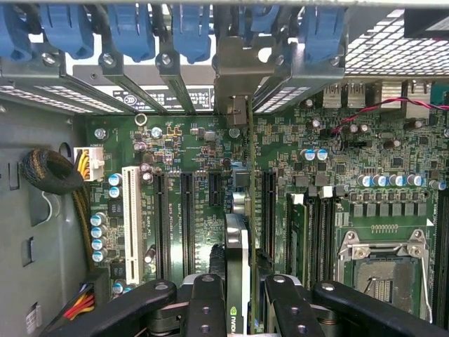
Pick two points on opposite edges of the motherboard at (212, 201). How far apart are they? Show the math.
True span ~ 27.5 cm
Endpoints: (91, 195), (438, 214)
Apparent span = sqrt((438 - 91)**2 + (214 - 195)**2) = 348 px
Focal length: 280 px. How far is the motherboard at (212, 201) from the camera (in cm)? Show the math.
Depth = focal length * true span / apparent span = 280 * 27.5 / 348 = 22.1 cm
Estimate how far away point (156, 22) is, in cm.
8.9
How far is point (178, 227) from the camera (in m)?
0.213
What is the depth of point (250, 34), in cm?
9.4
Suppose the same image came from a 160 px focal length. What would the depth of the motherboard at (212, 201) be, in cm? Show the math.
Depth = focal length * true span / apparent span = 160 * 27.5 / 348 = 12.6 cm
